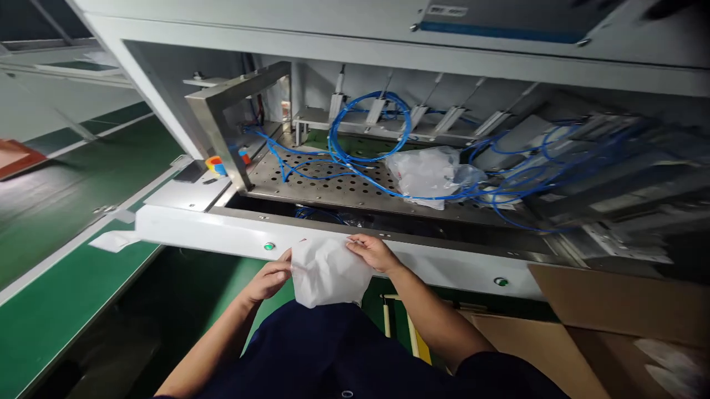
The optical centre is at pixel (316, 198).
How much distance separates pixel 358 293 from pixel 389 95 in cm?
80.6

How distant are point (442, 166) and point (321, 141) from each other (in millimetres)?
519

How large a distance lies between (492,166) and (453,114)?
0.967 feet

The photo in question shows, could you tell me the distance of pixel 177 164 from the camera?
1.048 m

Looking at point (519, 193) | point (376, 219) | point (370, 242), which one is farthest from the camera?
point (376, 219)

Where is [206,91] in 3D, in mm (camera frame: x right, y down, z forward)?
(-221, -287, 351)

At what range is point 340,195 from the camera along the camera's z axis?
635 millimetres

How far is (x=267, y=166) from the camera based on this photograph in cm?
73.4

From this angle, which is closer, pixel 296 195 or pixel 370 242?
pixel 370 242

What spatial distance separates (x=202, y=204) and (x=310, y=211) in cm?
53.7

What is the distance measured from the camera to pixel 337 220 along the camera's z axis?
97.1 centimetres

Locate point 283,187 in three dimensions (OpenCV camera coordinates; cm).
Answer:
(-11.9, -5.6, 64.7)

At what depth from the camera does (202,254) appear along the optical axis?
121.7cm

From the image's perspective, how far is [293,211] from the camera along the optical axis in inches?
41.18

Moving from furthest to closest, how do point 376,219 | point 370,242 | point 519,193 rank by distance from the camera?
point 376,219
point 519,193
point 370,242

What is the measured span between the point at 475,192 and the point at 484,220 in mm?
134

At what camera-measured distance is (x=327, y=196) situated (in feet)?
2.063

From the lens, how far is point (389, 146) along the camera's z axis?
0.894 m

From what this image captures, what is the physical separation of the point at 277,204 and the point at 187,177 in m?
0.454

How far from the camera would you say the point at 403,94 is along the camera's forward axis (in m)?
0.763

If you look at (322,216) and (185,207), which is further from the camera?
(322,216)

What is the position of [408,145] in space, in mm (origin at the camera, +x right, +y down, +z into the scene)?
(429, -324, 798)
